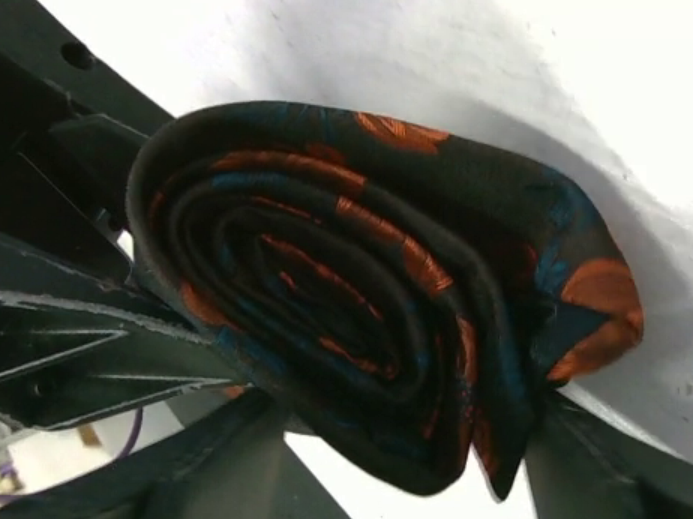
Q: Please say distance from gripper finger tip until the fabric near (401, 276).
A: 3.3 centimetres
